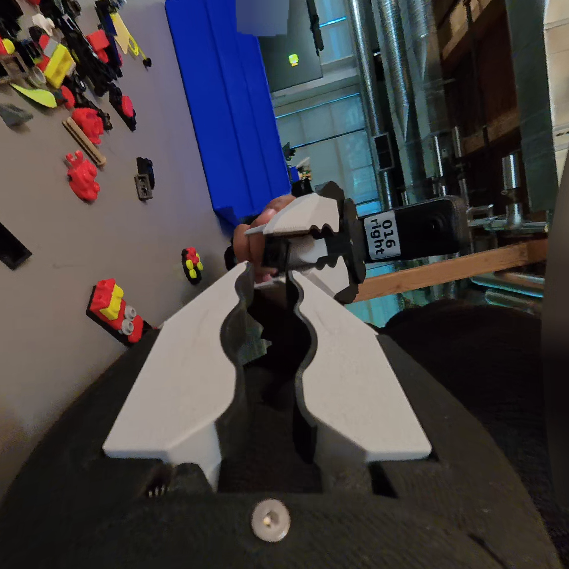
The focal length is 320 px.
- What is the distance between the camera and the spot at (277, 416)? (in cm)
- 26.2 centimeters.
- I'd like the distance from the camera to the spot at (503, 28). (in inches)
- 136.0 inches.
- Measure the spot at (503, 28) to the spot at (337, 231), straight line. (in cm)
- 461.0 centimeters.
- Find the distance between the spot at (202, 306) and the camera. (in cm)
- 10.4 centimeters.
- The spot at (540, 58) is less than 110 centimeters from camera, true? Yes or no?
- No.
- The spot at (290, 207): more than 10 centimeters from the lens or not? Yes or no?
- Yes.
